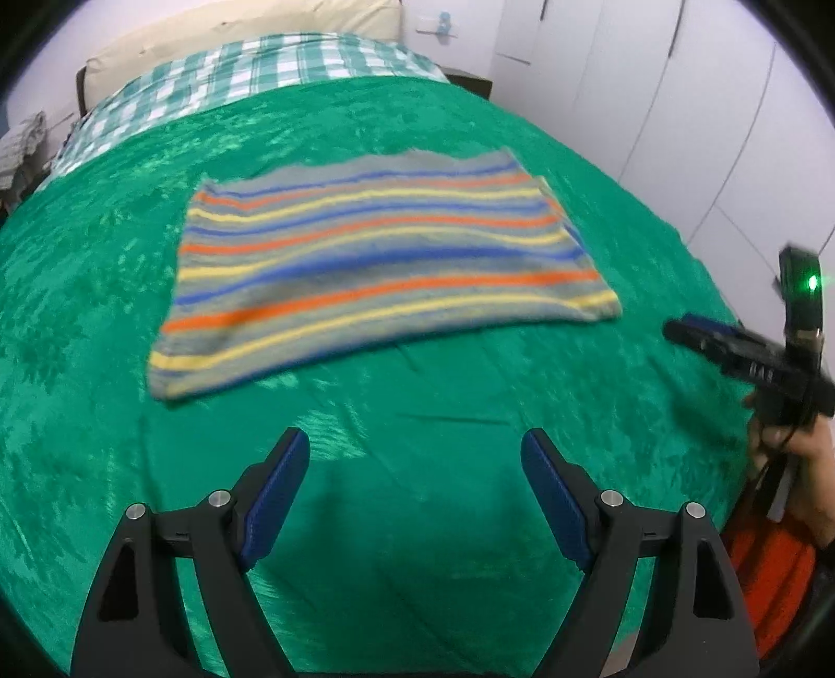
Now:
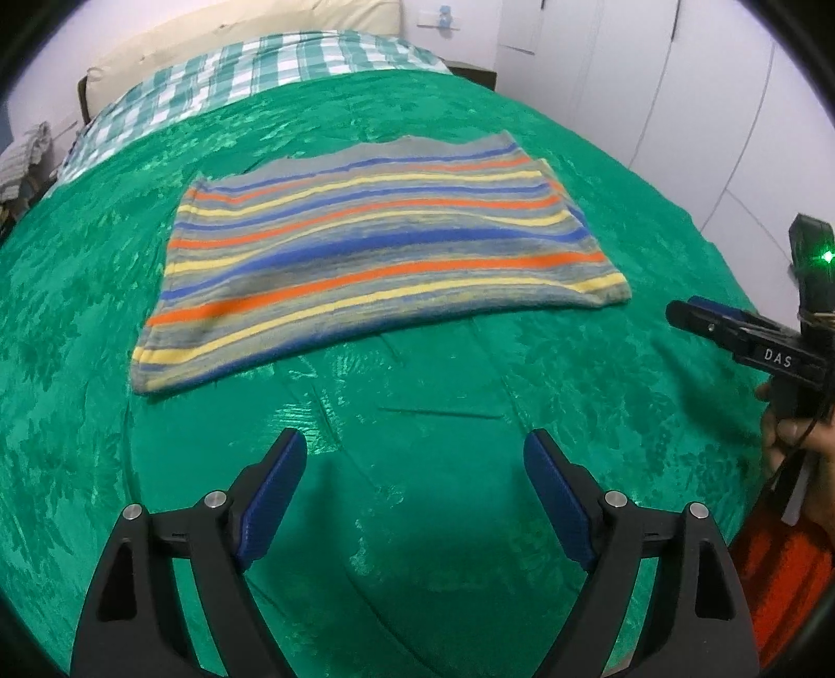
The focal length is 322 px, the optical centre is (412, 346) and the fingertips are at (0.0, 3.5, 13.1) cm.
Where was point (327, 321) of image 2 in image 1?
[346, 332]
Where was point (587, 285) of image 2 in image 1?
[583, 301]
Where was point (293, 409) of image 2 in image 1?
[318, 415]
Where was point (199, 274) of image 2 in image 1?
[214, 280]
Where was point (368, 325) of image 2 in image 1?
[386, 336]
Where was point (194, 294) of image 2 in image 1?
[211, 301]
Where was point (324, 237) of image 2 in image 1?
[339, 249]
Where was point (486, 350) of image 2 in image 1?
[495, 363]
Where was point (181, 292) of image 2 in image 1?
[197, 298]
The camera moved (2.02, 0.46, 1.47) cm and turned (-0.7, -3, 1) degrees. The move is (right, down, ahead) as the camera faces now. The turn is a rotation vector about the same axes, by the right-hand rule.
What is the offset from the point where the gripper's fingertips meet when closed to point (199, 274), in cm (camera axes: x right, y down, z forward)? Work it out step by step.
In image 1: (214, 280)
Lens distortion: too large to triangulate
Depth: about 19.8 cm
Right of the camera: about -16.0 cm
Down from the camera: about -5.4 cm
From the fingertips = (right, down, depth) - fingertips = (-16.0, -5.4, 19.8) - (0.0, 3.5, 13.1) = (-16.0, -8.9, 6.7) cm
Would the fingertips close on that exact spot? no
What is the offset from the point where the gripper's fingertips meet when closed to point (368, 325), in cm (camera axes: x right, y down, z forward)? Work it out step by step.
In image 1: (386, 336)
Lens distortion: small
Without the rotation = (386, 336) rotated by (0.7, 3, -1) degrees = (403, 332)
Shift in x = 403 - 368 = 35 px
Pixels from centre = 403 - 412 = -9 px
Depth = (focal length * move right - pixels from centre * move ahead) / shift = (322 * 2.02 - (-9) * 1.47) / 35 = (650.44 - (-13.23)) / 35 = 663.67 / 35 = 19.0 cm
Right of the camera = (x - centre x) * depth / focal length = (368 - 412) * 19.0 / 322 = -2.6 cm
Down from the camera = (y - centre y) * depth / focal length = (325 - 346) * 19.0 / 322 = -1.2 cm
From the fingertips = (right, down, depth) - fingertips = (-2.6, -1.2, 19.0) - (0.0, 3.5, 13.1) = (-2.6, -4.7, 5.9) cm
Would the fingertips close on that exact spot? no
